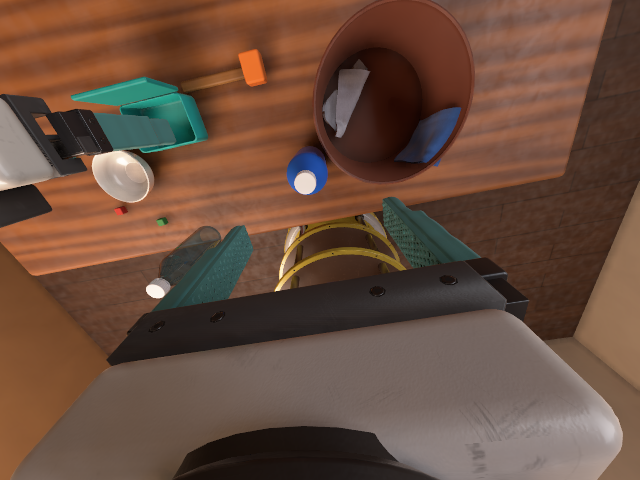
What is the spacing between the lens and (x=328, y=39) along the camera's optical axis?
0.452 m

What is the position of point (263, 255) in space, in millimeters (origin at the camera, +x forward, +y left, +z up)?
(1525, 380, -104)

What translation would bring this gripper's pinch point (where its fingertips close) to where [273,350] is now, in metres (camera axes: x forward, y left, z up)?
(-0.130, 0.007, -0.039)

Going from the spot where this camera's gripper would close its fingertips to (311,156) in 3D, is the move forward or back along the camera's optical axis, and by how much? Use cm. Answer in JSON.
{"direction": "forward", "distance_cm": 20.7}

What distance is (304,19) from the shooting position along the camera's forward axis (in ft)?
1.437

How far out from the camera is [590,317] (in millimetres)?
1736

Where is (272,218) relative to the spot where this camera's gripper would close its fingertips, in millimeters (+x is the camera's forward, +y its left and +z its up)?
(435, 125, 47)

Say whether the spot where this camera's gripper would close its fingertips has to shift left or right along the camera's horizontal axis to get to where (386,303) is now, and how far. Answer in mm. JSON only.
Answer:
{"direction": "right", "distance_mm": 23}

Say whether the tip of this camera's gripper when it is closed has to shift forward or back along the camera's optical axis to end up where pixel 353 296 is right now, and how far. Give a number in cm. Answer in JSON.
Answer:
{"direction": "back", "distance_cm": 11.7}

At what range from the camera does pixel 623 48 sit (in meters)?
1.050

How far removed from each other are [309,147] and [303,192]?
0.625ft

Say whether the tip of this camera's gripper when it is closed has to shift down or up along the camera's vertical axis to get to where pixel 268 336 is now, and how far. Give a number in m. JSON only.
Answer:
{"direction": "down", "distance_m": 0.038}

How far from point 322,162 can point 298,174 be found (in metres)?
0.076

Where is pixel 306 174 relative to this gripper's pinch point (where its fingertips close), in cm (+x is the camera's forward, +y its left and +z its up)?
(15.8, 1.6, 8.7)

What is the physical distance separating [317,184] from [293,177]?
0.141ft

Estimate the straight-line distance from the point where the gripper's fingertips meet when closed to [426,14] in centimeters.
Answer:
38.6

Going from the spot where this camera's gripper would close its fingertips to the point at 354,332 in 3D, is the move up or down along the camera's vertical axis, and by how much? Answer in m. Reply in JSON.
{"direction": "down", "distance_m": 0.035}

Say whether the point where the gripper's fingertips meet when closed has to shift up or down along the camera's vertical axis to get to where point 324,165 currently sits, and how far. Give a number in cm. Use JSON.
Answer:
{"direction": "up", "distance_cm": 12.0}

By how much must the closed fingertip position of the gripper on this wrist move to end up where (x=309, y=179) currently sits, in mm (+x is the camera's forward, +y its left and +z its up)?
(162, 12, 81)

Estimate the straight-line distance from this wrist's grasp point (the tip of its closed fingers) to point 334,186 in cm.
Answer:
41.9
